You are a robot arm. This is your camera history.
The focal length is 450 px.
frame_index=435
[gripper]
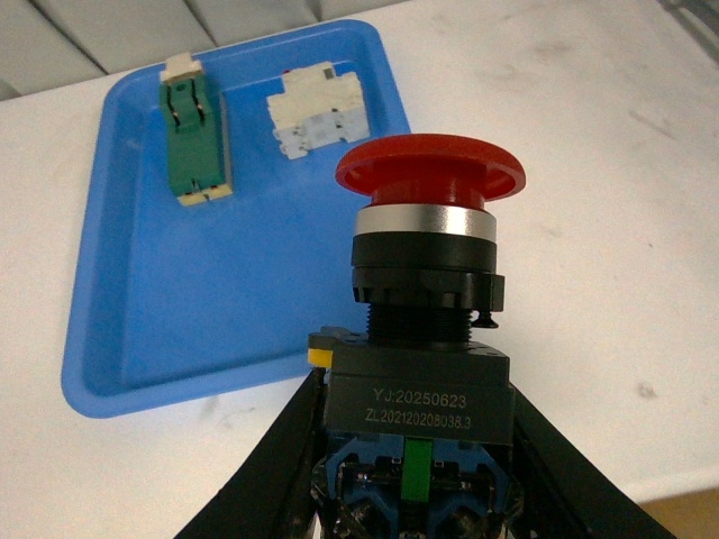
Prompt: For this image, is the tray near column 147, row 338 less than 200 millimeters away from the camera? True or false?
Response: false

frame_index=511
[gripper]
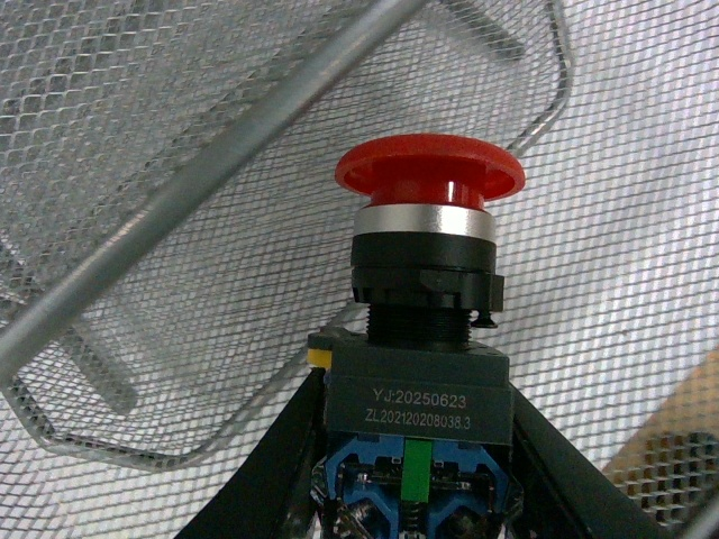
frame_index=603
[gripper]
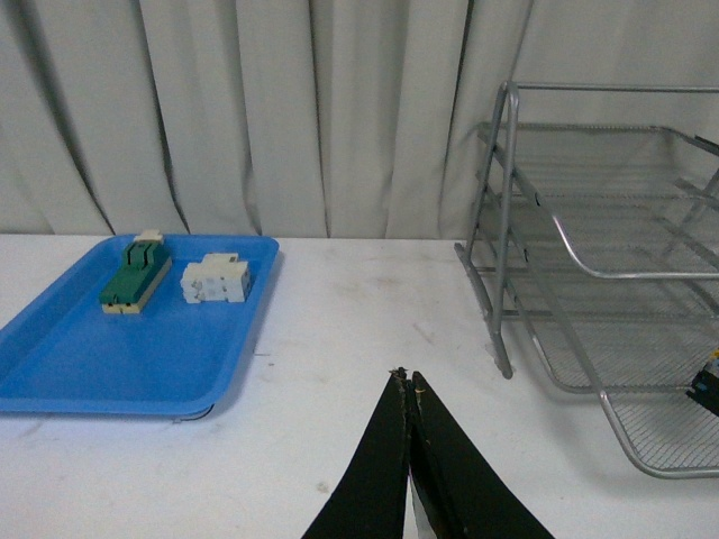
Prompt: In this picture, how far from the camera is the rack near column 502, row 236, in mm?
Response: 467

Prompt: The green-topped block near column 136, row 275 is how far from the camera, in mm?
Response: 573

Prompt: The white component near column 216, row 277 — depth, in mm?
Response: 551

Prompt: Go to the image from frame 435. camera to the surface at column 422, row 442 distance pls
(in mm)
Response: 72

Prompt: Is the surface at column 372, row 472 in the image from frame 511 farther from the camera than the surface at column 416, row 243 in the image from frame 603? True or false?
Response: false

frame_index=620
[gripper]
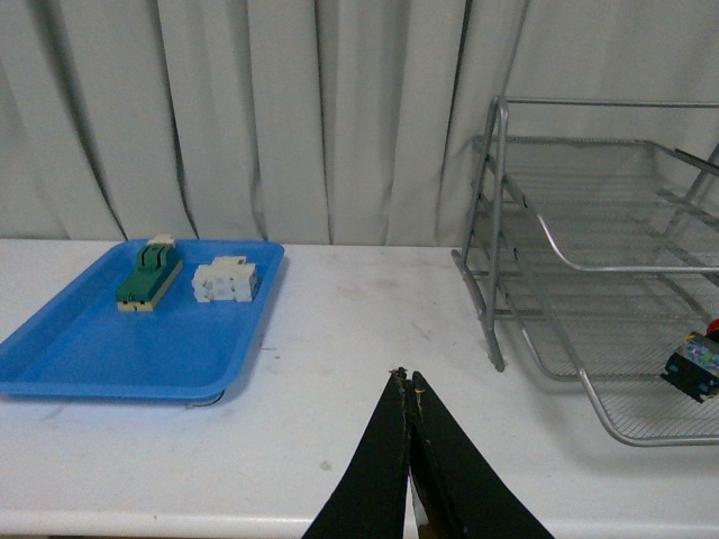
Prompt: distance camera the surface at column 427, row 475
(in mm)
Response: 75

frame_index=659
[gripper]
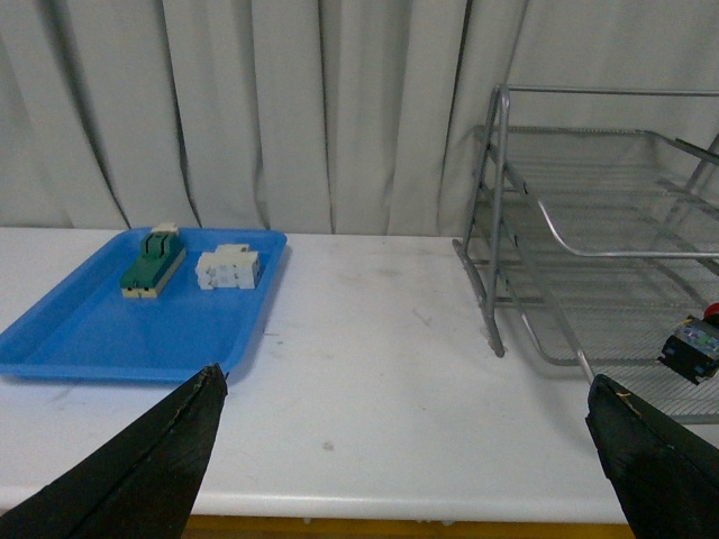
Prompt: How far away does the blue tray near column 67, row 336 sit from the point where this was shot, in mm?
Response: 523

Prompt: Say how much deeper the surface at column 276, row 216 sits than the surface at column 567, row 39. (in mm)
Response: 151

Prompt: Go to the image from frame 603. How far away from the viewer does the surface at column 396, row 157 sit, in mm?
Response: 617

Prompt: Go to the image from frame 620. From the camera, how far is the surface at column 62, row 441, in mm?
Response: 406

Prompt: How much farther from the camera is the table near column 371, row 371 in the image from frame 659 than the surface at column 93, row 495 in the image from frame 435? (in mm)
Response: 197

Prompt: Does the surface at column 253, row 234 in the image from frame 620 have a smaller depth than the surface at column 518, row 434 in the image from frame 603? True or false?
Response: false

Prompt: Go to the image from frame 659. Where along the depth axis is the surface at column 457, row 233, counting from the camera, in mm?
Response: 754

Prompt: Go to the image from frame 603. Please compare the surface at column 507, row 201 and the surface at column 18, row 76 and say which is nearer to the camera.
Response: surface at column 507, row 201

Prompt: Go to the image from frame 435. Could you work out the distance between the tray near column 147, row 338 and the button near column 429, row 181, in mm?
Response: 309

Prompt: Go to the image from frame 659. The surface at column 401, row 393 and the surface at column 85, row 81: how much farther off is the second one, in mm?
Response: 161

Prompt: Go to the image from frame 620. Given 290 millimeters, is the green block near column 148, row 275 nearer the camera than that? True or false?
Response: false

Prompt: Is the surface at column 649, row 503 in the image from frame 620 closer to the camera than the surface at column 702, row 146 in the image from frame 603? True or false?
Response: true

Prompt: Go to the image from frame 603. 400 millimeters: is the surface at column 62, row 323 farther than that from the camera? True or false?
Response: true

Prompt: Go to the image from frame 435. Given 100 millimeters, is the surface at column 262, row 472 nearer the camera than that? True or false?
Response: true

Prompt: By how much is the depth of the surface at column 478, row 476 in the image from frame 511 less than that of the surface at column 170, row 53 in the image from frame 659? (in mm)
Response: 517

